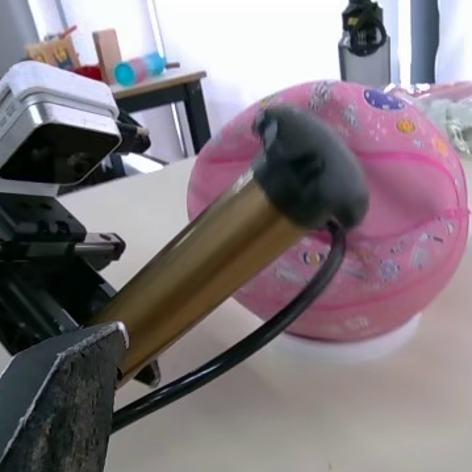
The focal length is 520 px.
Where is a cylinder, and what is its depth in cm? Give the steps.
Position in the image: (243, 230)
Edges: (164, 249), (215, 308)
Size in the image = sqrt((215 - 164)^2 + (308 - 249)^2) = 78 px
True size ≈ 2.9 cm
Depth = focal length * true size / size in the image = 520 * 2.9 / 78 = 19.3 cm
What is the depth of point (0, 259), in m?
0.220
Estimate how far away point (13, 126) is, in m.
0.202
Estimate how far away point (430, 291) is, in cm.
28.6
